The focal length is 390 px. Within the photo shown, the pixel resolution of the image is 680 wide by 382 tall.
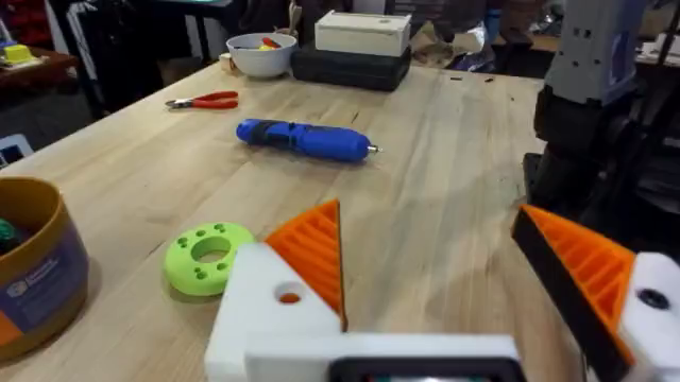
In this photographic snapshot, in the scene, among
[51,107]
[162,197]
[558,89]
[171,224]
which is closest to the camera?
[558,89]

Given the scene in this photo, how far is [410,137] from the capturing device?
0.63m

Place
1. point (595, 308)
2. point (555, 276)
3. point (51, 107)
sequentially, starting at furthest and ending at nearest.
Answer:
point (51, 107) > point (555, 276) > point (595, 308)

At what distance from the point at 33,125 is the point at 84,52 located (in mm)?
713

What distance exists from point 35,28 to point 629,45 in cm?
473.5

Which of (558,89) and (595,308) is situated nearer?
(595,308)

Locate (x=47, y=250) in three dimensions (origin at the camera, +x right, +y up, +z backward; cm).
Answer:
(-21.7, -4.2, -29.0)

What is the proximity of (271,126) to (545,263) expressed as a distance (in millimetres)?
462

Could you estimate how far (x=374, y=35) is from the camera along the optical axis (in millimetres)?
768

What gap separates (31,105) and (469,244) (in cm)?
386.8

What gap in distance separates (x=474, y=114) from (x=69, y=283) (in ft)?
2.12

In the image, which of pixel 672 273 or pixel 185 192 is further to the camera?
pixel 185 192

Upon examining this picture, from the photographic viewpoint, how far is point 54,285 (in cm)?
30.4

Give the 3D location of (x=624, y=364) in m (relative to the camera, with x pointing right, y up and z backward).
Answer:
(0.094, -0.056, -0.127)

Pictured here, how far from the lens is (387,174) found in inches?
21.03

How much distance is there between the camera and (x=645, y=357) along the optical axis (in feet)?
0.40

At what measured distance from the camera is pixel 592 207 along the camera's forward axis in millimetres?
416

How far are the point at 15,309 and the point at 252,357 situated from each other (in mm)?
278

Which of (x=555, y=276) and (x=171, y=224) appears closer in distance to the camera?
(x=555, y=276)

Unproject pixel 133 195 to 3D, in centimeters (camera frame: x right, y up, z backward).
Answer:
(-25.9, -0.1, -49.3)

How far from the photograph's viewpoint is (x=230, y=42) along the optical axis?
2.795 ft

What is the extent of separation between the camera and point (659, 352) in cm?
12.0

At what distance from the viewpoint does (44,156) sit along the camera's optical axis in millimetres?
576
